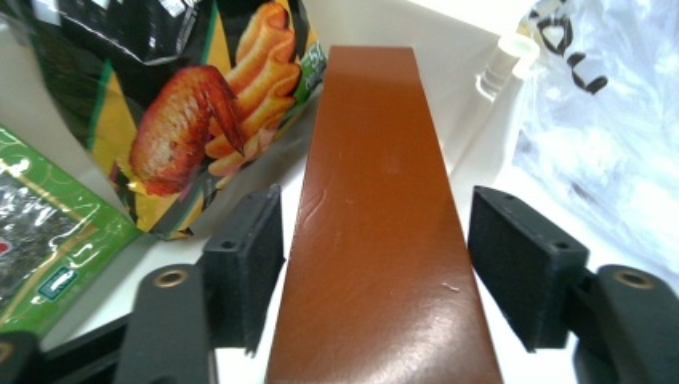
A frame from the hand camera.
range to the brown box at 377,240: 8.3 cm.
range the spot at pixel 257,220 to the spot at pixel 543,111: 19.9 cm.
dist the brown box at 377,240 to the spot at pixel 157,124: 9.5 cm.
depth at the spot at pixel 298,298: 7.2 cm.
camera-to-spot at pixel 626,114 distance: 17.4 cm.
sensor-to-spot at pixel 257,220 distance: 8.1 cm.
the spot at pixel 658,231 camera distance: 18.0 cm.
